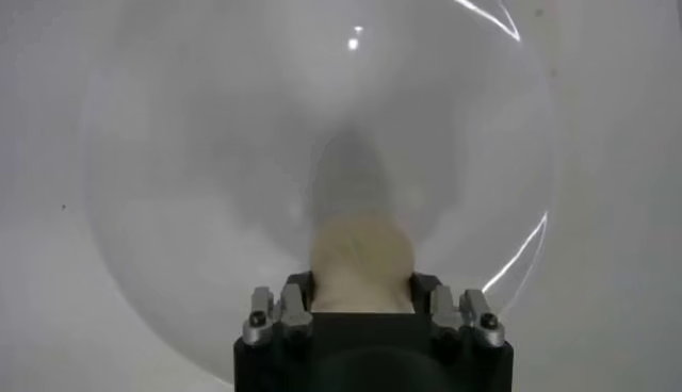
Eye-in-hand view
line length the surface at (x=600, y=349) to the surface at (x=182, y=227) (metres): 0.332
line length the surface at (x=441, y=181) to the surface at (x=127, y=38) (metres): 0.233
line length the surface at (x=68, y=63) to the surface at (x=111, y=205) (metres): 0.102
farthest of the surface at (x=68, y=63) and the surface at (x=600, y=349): surface at (x=600, y=349)
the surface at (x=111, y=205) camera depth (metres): 0.228
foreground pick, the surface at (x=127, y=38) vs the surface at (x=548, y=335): surface at (x=127, y=38)
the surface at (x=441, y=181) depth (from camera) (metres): 0.259
